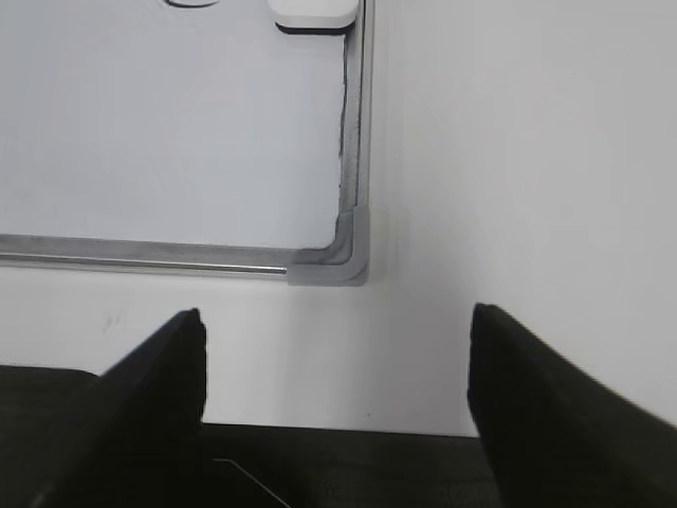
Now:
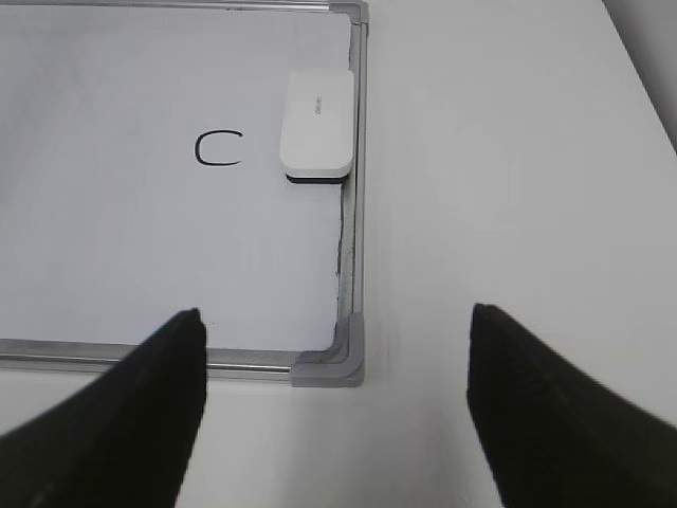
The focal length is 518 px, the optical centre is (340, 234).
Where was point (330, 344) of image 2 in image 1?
[331, 240]
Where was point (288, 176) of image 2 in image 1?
[278, 25]
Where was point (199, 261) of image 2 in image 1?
[176, 138]
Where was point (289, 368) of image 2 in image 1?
[285, 269]
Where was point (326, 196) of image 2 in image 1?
[326, 51]
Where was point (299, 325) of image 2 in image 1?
[296, 218]
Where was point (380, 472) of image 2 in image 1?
[383, 376]
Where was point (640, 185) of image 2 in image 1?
out of view
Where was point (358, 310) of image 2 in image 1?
[362, 203]
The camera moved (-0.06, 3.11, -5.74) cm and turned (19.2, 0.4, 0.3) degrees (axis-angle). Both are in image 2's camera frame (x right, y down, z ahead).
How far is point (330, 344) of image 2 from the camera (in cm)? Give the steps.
Match in image 1: (331, 240)
Lens distortion: small
Corrected for the turn = (331, 240) rotated by (-19.2, -0.4, -0.3) degrees = (327, 421)
Disparity in y = 421 - 344 = 77 px
Pixels from centre = 421 - 234 = 187 px
Depth = (focal length * move down - pixels from centre * move ahead) / disparity = (518 * 3.11 - 187 * (-5.74)) / 77 = (1610.98 - (-1073.38)) / 77 = 2684.36 / 77 = 34.9 cm
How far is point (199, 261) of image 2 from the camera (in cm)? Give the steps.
Match in image 1: (176, 138)
Lens distortion: small
Corrected for the turn = (176, 138) rotated by (-19.2, -0.4, -0.3) degrees = (173, 314)
Disparity in y = 314 - 261 = 53 px
Pixels from centre = 314 - 234 = 80 px
Depth = (focal length * move down - pixels from centre * move ahead) / disparity = (518 * 3.11 - 80 * (-5.74)) / 53 = (1610.98 - (-459.2)) / 53 = 2070.18 / 53 = 39.1 cm
